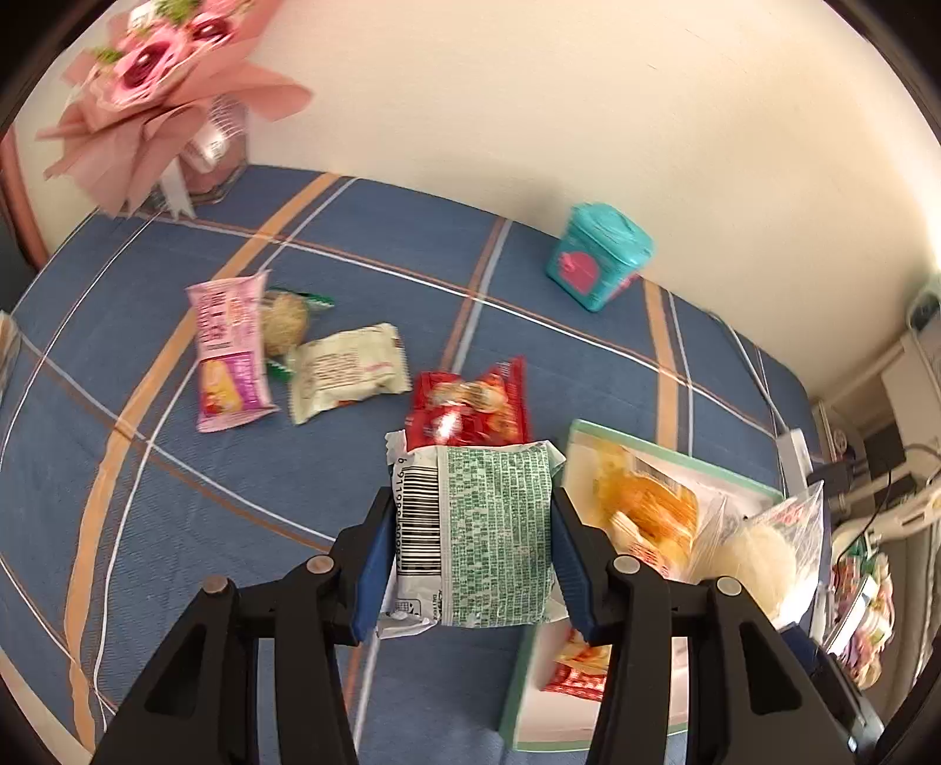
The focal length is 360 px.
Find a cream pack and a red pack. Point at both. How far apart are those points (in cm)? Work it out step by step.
Cream pack: pixel (346, 371), depth ≈ 23.5 cm
Red pack: pixel (471, 406), depth ≈ 22.0 cm
Difference across the image ≈ 8.7 cm
Depth difference = 23.5 - 22.0 = 1.5 cm
Distance = sqrt(difference across the image^2 + depth difference^2) = sqrt(8.7^2 + 1.5^2) = 8.8 cm
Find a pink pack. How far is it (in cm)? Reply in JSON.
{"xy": [226, 353], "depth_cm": 19.0}
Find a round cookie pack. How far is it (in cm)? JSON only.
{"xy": [284, 321], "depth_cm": 23.5}
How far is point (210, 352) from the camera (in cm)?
18.7
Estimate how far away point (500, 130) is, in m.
0.302
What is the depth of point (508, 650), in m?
0.192
